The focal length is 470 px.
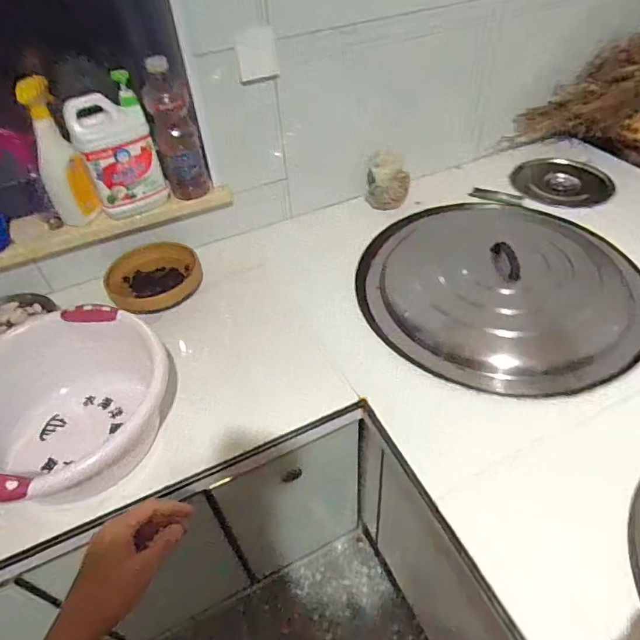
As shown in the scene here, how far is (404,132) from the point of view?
1.345 meters

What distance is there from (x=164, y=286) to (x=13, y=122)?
1.412 feet

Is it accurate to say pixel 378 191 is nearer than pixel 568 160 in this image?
Yes

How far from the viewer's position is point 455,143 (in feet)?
4.532

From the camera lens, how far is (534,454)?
0.775 meters

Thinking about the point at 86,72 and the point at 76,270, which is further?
the point at 76,270

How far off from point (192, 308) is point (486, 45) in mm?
1042

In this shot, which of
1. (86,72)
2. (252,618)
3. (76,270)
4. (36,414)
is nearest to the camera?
(36,414)

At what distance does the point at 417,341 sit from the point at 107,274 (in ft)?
2.188

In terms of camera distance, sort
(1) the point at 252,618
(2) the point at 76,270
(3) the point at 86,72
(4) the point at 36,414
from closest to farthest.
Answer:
(4) the point at 36,414
(3) the point at 86,72
(2) the point at 76,270
(1) the point at 252,618

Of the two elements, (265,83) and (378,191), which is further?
(378,191)

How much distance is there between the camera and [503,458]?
763 mm

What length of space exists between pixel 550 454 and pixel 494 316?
0.294 m

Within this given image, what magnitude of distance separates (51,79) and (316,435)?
0.836 m

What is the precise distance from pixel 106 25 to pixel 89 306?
554 millimetres

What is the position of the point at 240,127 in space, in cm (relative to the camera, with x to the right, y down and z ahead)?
(-17.8, -43.0, 103.8)

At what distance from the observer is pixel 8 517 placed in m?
0.699

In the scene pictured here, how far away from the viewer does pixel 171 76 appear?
0.900 metres

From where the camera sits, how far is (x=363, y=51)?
3.920ft

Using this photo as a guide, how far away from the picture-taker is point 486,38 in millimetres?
1239

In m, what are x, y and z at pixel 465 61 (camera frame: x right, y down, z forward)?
(0.395, -0.706, 1.270)

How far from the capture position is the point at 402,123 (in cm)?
133.0

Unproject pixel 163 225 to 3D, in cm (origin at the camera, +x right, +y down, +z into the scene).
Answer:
(-35.4, -21.4, 105.2)
